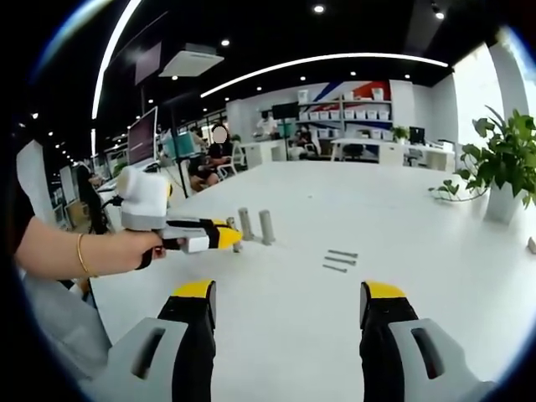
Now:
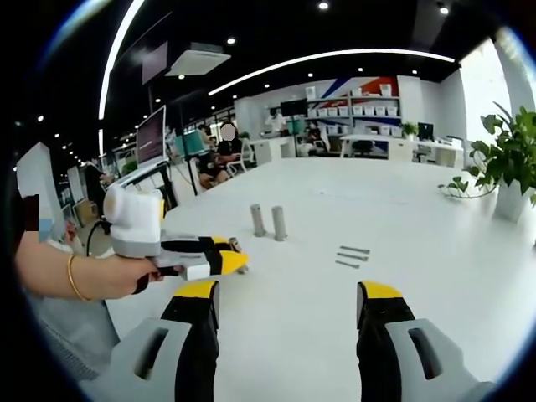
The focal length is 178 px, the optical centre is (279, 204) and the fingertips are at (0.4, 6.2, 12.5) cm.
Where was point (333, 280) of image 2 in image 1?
[322, 284]
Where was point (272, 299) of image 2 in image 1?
[262, 302]
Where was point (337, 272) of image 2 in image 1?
[326, 277]
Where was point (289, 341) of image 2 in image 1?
[280, 344]
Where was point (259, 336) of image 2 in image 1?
[251, 338]
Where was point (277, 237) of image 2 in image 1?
[265, 241]
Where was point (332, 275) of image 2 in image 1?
[321, 279]
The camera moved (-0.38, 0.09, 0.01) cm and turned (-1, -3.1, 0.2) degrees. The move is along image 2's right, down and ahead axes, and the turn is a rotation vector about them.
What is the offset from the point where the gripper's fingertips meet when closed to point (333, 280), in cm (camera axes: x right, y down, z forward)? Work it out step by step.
Match in image 1: (322, 284)
Lens distortion: small
Corrected for the turn = (322, 284) rotated by (1, 3.1, -0.2) degrees = (332, 281)
Shift in x = 332 - 333 = -1 px, too small to triangulate
Depth ≈ 22.5 cm
Right of the camera ≈ 7.7 cm
Down from the camera ≈ 10.6 cm
From the fingertips = (right, down, depth) - fingertips = (7.7, 10.6, 22.5) - (0.4, 6.2, 12.5) = (7.3, 4.4, 10.0) cm
Would the fingertips close on that exact spot? no
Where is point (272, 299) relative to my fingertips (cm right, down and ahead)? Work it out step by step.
Match in image 1: (262, 302)
Lens distortion: too large to triangulate
Depth ≈ 21.1 cm
Right of the camera ≈ -0.9 cm
Down from the camera ≈ 12.6 cm
From the fingertips = (right, down, depth) - fingertips = (-0.9, 12.6, 21.1) - (0.4, 6.2, 12.5) = (-1.3, 6.4, 8.6) cm
Would the fingertips close on that exact spot? no
